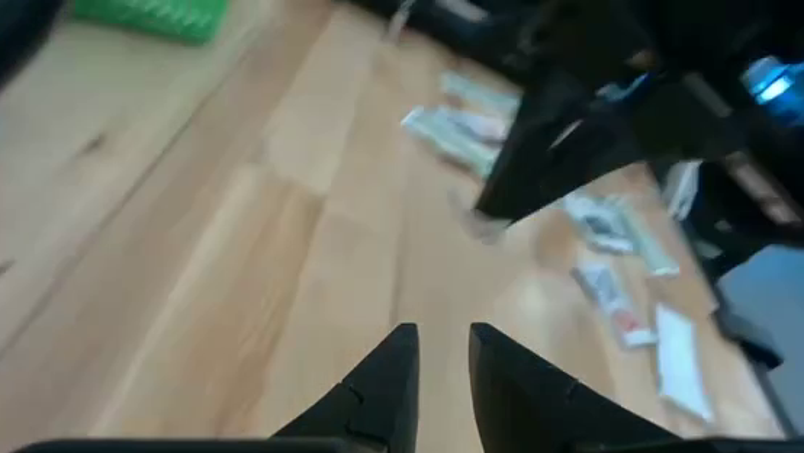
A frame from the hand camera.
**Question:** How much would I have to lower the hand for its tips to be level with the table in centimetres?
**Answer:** About 8.0cm

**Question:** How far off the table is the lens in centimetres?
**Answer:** About 15.9cm

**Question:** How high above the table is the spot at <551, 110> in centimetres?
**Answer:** About 11.3cm

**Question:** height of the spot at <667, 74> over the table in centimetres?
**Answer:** About 13.7cm

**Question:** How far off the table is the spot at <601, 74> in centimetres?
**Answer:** About 12.9cm

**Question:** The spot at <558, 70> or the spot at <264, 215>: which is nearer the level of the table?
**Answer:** The spot at <264, 215>

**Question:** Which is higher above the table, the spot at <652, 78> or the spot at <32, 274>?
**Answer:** The spot at <652, 78>

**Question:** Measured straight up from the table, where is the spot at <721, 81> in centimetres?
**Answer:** About 14.3cm

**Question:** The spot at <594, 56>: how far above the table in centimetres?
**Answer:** About 13.2cm

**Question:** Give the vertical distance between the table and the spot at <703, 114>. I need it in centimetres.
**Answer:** About 13.4cm

